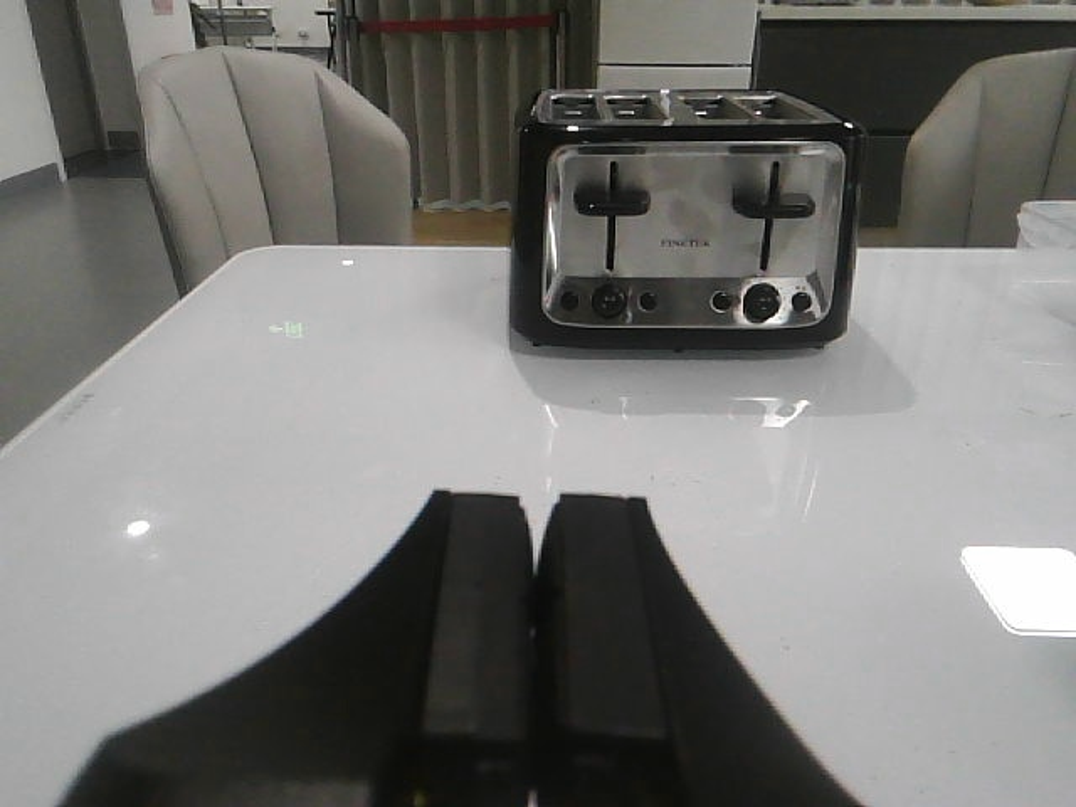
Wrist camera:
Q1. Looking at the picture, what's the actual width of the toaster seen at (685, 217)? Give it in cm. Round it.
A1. 25 centimetres

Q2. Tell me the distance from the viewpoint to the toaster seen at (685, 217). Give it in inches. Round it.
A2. 24 inches

